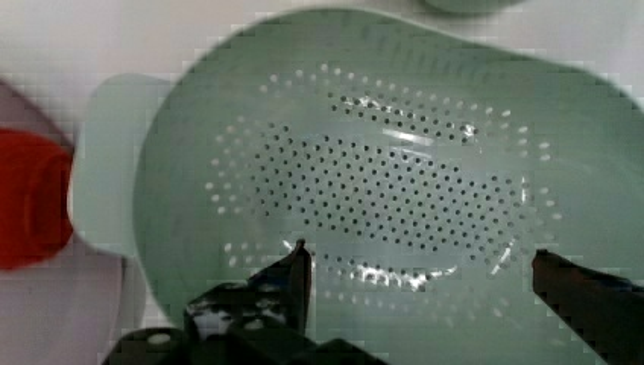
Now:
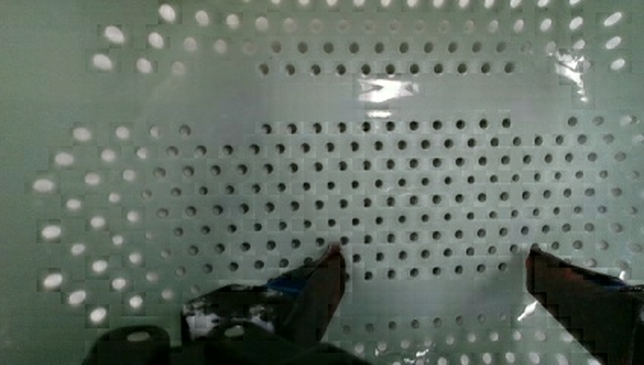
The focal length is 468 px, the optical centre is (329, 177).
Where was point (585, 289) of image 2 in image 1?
on the gripper
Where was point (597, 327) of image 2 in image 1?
on the gripper
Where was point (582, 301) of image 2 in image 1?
on the gripper
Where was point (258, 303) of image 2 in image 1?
on the gripper
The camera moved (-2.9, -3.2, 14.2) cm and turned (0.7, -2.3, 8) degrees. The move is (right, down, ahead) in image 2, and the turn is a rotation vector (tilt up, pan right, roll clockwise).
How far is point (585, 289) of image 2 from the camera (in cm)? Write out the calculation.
Match in image 1: it moves with the camera, so can't triangulate
Depth by eye ≈ 13.5 cm
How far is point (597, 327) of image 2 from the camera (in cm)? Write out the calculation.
Match in image 1: it moves with the camera, so can't triangulate
Depth by eye ≈ 13.1 cm
